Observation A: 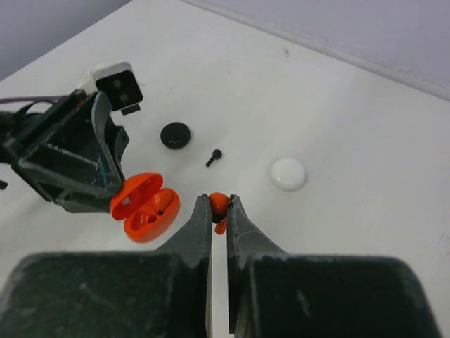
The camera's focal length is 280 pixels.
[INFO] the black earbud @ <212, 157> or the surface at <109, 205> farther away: black earbud @ <212, 157>
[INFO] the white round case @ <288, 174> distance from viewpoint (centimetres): 38.4
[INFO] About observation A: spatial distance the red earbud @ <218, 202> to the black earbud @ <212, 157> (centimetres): 29.1
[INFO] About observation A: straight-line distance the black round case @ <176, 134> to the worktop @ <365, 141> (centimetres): 29.5
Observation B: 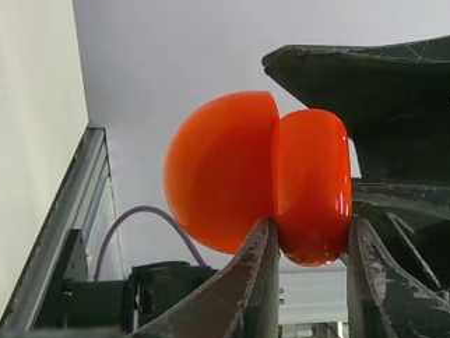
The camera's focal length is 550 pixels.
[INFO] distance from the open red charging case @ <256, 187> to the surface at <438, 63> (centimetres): 10.8
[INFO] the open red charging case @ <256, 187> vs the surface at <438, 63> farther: surface at <438, 63>
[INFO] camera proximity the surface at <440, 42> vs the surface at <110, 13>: surface at <440, 42>
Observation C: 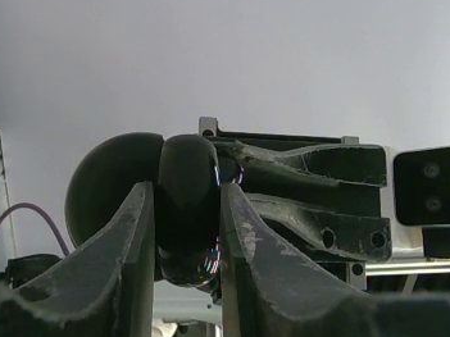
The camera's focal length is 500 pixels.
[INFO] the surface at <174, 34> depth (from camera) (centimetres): 72.4
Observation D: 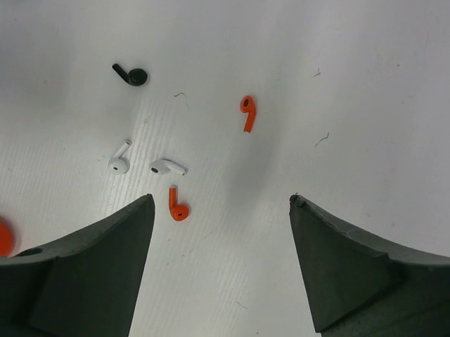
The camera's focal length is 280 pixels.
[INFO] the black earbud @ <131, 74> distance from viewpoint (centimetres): 23.8
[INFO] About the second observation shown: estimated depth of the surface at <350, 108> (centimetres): 22.6
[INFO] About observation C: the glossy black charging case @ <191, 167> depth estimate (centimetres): 14.8
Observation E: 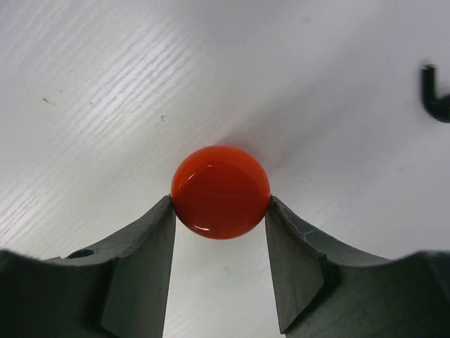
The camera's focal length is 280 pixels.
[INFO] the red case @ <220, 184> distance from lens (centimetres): 12.5
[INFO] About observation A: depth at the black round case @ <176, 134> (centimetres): 43.9
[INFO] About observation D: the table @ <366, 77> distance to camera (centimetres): 24.3
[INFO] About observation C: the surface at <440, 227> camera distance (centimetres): 27.1
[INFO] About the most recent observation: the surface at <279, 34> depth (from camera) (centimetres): 13.9
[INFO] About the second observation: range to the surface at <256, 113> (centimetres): 14.6
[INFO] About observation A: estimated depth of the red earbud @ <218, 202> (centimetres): 13.1
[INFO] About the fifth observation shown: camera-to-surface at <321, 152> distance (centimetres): 15.7
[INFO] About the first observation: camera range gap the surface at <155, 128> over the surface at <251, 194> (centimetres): 8.0
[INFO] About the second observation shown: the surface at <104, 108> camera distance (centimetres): 79.4
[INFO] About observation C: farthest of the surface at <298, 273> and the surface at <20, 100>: surface at <20, 100>
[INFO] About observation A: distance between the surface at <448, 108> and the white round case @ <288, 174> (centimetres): 29.8
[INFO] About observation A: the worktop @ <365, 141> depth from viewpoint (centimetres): 42.1
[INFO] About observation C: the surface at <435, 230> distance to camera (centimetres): 27.2
